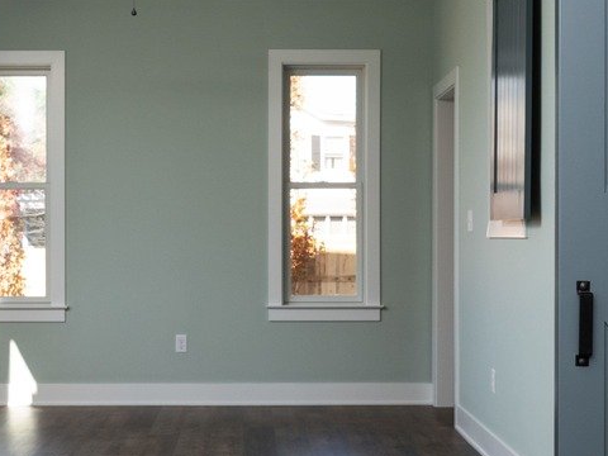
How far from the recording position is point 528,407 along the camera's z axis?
192 inches

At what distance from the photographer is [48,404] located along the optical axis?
7.44m

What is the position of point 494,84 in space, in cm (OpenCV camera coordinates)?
(91, -69, 538)

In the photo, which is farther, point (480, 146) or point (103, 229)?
point (103, 229)

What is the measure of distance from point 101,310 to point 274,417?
4.56ft

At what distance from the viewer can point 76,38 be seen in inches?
292

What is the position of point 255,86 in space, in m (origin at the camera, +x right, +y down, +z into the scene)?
(-0.32, -0.93, 7.43)

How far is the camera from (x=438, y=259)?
7.27 meters

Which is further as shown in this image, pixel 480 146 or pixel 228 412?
pixel 228 412

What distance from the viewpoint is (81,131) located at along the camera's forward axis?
293 inches

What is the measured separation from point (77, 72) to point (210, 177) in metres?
1.12

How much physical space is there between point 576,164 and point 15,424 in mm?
4886

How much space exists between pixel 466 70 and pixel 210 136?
6.36ft

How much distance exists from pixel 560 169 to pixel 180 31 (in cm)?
511

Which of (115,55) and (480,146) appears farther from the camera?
(115,55)

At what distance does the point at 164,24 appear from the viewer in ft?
24.4

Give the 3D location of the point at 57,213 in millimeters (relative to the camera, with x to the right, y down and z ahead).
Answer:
(-1619, -98, 7448)

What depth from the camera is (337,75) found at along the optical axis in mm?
7534

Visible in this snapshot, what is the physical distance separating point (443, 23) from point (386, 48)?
1.66ft

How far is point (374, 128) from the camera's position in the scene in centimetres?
743

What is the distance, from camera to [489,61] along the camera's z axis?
554 centimetres
